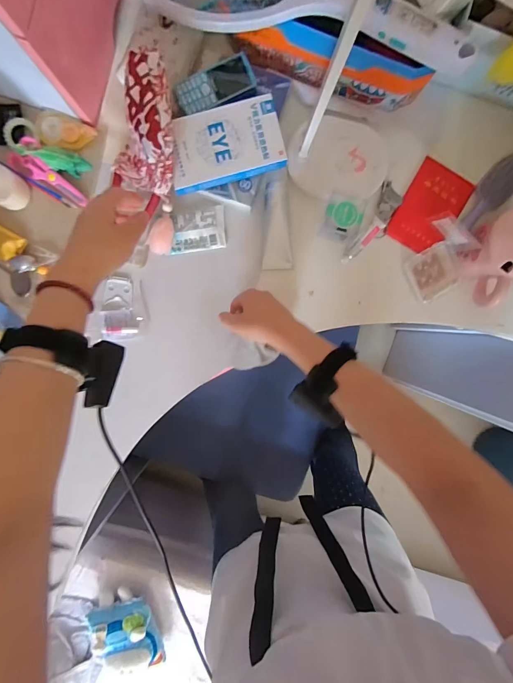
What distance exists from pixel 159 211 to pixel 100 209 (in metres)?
0.16

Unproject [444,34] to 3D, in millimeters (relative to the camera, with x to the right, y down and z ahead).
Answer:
(238, -389, 418)

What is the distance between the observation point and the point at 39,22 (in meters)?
0.44

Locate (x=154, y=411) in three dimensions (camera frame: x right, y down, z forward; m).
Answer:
(-0.181, 0.125, 0.556)

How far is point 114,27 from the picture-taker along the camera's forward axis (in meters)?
0.51

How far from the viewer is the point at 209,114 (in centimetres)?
46.7

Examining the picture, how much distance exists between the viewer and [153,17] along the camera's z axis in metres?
0.47

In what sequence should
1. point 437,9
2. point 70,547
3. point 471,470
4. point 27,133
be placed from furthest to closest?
1. point 70,547
2. point 27,133
3. point 437,9
4. point 471,470

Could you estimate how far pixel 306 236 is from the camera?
53.1 cm

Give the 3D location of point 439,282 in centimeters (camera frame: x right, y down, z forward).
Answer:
(31.1, -10.0, 54.2)

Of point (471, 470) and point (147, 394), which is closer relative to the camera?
point (471, 470)

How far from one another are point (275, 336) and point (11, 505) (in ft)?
0.95

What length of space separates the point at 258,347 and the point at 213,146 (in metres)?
0.30

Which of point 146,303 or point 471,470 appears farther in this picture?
point 146,303

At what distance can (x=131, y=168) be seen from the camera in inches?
19.99

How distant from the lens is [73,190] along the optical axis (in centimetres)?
52.0

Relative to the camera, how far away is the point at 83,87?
51.6cm

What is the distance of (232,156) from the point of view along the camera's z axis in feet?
1.54

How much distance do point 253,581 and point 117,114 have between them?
2.488 feet

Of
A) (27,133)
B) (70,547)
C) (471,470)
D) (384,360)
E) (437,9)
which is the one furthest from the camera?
(384,360)

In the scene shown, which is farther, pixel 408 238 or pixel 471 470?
pixel 408 238

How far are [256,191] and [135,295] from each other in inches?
10.24

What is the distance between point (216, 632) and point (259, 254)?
1.979 feet
